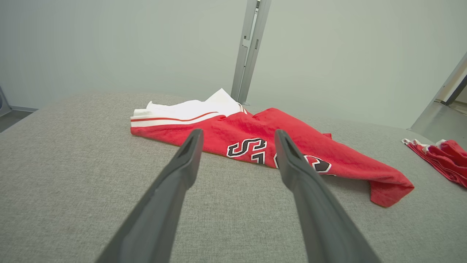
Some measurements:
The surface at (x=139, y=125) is 17 millimetres above the table.
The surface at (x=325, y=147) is 36 millimetres above the table.
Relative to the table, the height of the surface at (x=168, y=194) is 135 millimetres.
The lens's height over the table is 201 millimetres.
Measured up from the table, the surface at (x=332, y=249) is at 149 millimetres.
